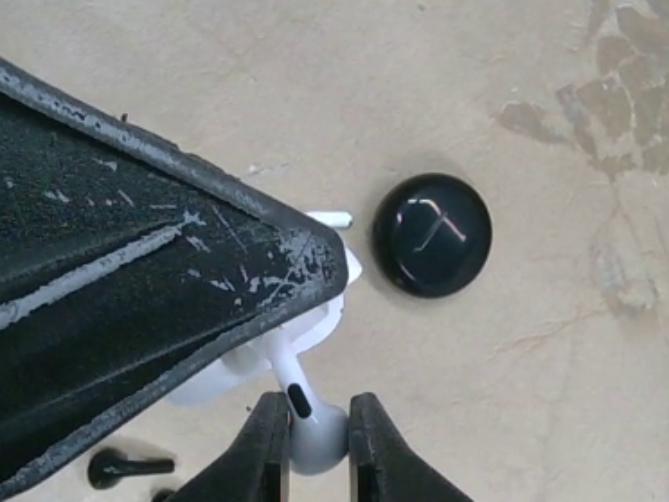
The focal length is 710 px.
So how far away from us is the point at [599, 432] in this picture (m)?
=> 0.331
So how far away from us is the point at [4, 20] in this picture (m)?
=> 0.243
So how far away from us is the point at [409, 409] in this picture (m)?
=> 0.301
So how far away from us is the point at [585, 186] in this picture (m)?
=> 0.313
